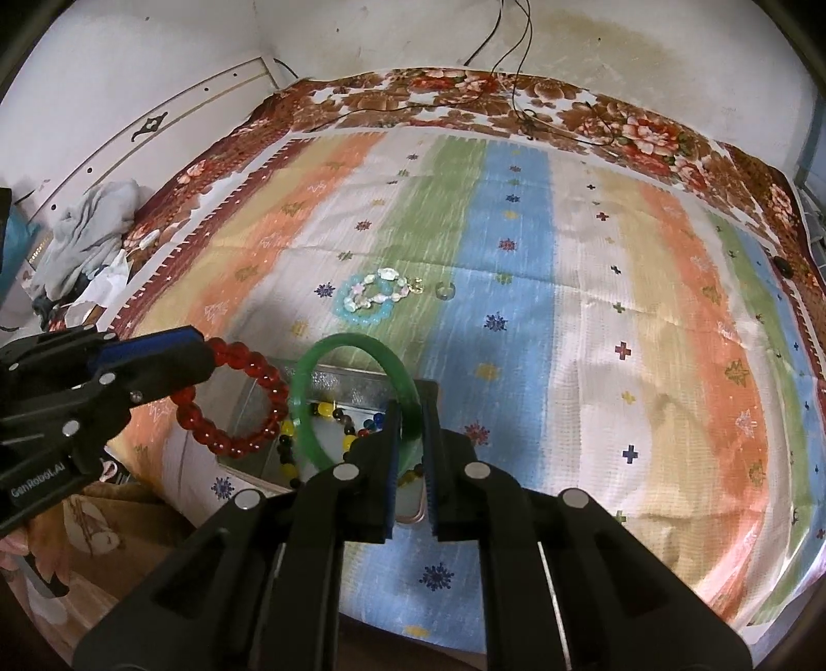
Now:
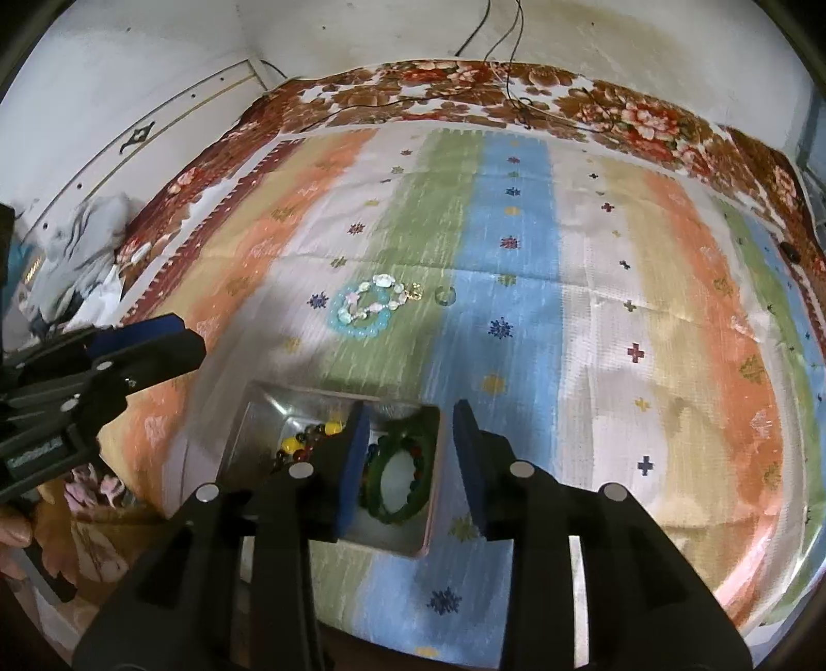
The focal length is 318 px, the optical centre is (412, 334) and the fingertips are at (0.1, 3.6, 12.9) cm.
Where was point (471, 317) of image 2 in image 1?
[468, 311]
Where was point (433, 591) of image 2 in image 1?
[426, 567]
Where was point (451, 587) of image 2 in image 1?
[444, 562]
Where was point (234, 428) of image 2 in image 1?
[238, 404]
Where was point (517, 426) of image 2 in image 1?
[508, 410]
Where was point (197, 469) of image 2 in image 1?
[199, 444]
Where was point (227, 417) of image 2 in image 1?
[233, 394]
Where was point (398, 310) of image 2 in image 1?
[400, 301]
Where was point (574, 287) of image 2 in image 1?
[567, 287]
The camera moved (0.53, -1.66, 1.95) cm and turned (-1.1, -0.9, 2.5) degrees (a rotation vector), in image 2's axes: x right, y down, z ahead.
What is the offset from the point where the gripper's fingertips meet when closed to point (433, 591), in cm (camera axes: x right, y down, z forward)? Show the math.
Same point in image 1: (426, 567)
Lens distortion: too large to triangulate
Depth ≈ 16.7 cm
Right of the camera ≈ 1.5 cm
Down from the camera ≈ 17.9 cm
Offset = (right, down, depth) - fingertips = (1.5, 17.9, 16.7) - (0.1, 3.6, 12.9) = (1.4, 14.3, 3.8) cm
Between the fingers? no
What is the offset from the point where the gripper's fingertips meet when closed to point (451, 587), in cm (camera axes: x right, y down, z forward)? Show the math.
Same point in image 1: (444, 562)
Lens distortion: too large to triangulate
Depth ≈ 16.7 cm
Right of the camera ≈ 2.7 cm
Down from the camera ≈ 17.5 cm
Offset = (right, down, depth) - fingertips = (2.7, 17.5, 16.7) - (0.1, 3.6, 12.9) = (2.6, 13.9, 3.8) cm
Between the fingers? no
